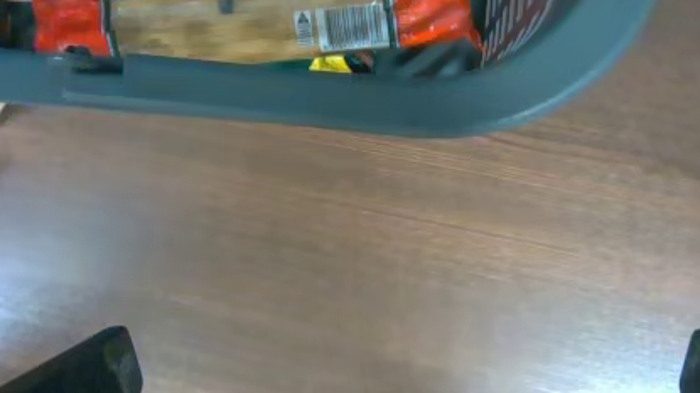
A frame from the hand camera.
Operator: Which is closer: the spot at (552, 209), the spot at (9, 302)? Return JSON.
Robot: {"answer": "spot at (552, 209)"}
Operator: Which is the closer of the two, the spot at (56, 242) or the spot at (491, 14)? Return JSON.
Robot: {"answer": "spot at (491, 14)"}
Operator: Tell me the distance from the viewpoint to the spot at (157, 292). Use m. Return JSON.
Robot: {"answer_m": 0.465}
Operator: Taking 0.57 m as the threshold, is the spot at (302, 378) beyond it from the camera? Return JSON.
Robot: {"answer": false}
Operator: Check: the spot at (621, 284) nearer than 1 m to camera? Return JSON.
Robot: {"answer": true}
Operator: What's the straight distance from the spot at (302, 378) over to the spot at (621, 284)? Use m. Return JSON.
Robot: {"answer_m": 0.256}
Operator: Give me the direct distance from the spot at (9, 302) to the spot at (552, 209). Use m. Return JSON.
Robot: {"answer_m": 0.445}
